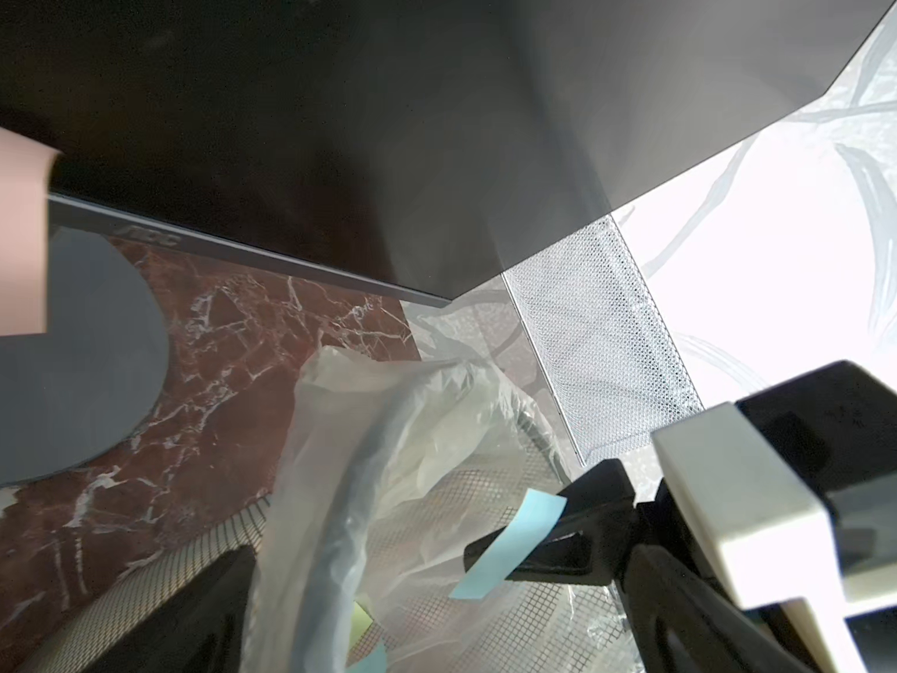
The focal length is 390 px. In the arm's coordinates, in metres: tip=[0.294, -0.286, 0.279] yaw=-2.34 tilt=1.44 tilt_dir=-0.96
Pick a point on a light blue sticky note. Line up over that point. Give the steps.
Light blue sticky note: pixel (542, 507)
Going straight down, the gripper lands: below the image
Error right in the image: about 0.065 m
Error up in the image: about 0.043 m
Image right, in the arm's axes = (cos(yaw), sin(yaw)) = (cos(-2.34), sin(-2.34)) = (-0.696, -0.718)
Image up, in the arm's axes = (-sin(yaw), cos(yaw)) = (0.718, -0.696)
Move = error right * image right + error up * image up = 0.065 * (-0.696, -0.718) + 0.043 * (0.718, -0.696) = (-0.014, -0.077) m
Target = tip + move = (0.294, -0.286) + (-0.014, -0.077) = (0.280, -0.363) m
Length of the move = sqrt((-0.014)^2 + (-0.077)^2) = 0.078 m
Lined up before the move (within 0.02 m)? 0.078 >= 0.02, so no
